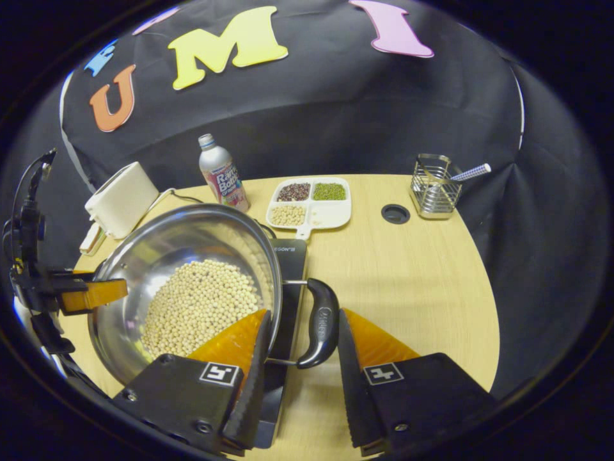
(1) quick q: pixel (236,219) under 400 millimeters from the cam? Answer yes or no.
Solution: yes
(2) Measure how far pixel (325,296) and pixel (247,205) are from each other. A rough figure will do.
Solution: 331 millimeters
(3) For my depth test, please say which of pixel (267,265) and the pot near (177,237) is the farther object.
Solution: the pot near (177,237)
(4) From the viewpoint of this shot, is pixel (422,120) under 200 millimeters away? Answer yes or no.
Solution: no
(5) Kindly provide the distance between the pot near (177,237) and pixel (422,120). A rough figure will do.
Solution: 582 millimeters
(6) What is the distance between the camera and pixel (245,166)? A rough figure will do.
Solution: 576 millimeters
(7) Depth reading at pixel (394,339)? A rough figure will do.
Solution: 89 millimeters
